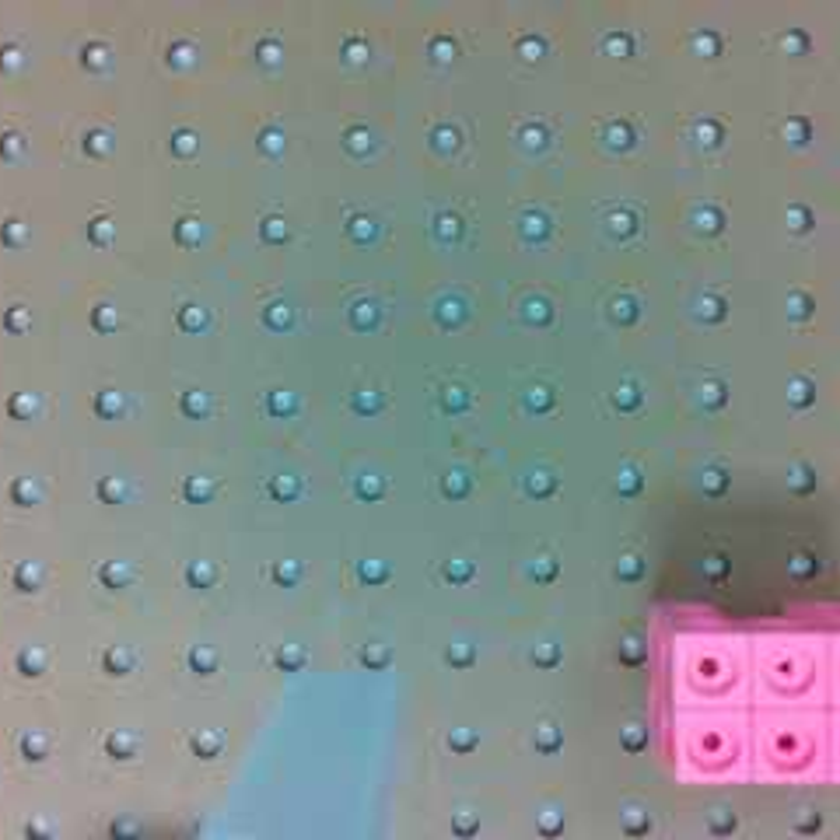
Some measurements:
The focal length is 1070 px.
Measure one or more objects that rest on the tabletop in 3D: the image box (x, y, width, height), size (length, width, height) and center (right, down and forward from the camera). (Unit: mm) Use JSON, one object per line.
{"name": "pink toy block", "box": [648, 686, 24, 80], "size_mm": [22, 4, 30], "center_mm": [85, 109, 385]}

